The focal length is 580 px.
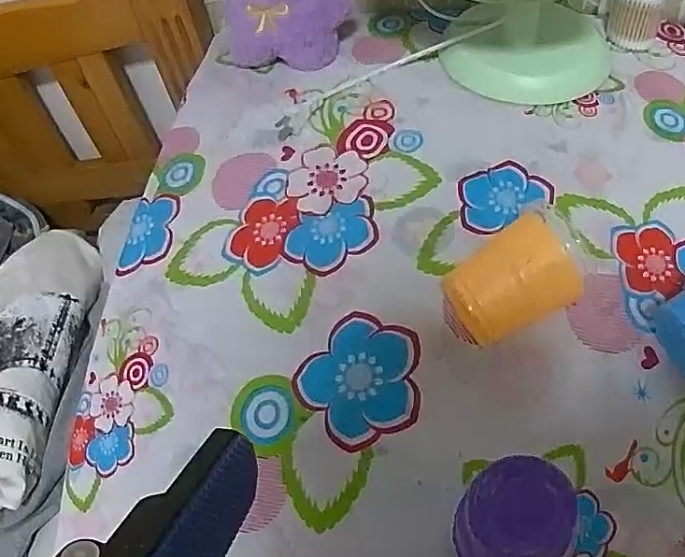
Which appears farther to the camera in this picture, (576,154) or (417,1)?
(417,1)

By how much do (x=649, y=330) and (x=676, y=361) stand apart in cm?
3.2

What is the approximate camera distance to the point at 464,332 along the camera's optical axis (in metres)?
0.384

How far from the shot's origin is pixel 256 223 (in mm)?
469

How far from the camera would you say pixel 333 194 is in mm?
473

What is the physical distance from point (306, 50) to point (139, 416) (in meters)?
0.380

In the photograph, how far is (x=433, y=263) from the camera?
41.8 cm

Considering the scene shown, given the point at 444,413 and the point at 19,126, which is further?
the point at 19,126

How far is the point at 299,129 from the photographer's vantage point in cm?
52.3

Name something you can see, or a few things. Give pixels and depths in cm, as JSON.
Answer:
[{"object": "cotton-swab jar", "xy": [635, 11], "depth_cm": 48.4}, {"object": "orange cup", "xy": [511, 279], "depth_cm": 33.4}, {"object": "purple cup", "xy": [514, 522], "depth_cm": 23.8}, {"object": "floral tablecloth", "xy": [378, 147], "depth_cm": 49.3}]

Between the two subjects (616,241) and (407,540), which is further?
(616,241)

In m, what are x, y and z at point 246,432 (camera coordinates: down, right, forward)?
(0.102, -0.067, 0.374)

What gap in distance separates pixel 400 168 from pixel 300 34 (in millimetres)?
188

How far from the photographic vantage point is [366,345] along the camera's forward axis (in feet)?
1.288

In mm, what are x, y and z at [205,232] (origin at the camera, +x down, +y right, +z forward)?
(-38, -117, 475)

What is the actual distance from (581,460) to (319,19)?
0.458 metres

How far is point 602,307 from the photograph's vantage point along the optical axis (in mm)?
373

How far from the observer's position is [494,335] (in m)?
0.348
